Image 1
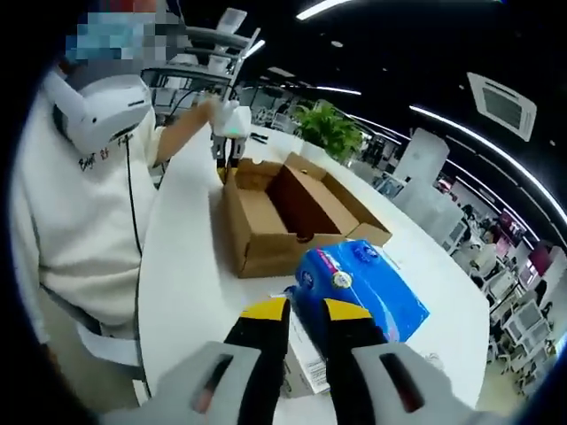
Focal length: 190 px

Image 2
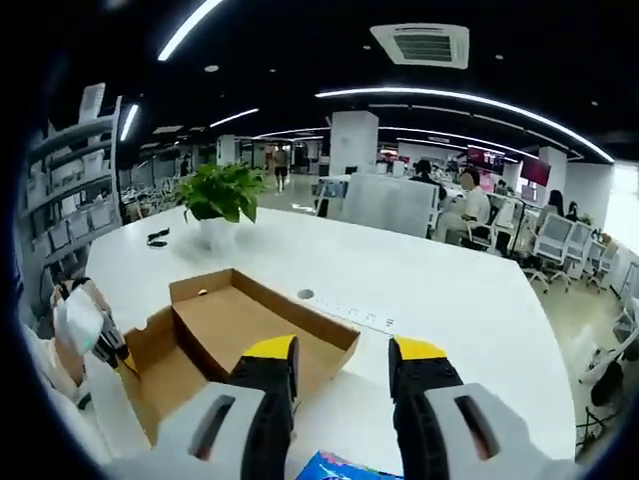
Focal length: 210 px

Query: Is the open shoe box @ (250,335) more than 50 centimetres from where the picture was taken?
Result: no
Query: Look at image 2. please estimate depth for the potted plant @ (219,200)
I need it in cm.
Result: The depth is 62.4 centimetres.
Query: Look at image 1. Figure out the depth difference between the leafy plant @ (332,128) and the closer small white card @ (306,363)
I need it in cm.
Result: Looks like 67.9 centimetres.
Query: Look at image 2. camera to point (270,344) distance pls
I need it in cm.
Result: 9.2 centimetres from the camera.
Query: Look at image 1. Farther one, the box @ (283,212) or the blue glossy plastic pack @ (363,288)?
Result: The box is farther.
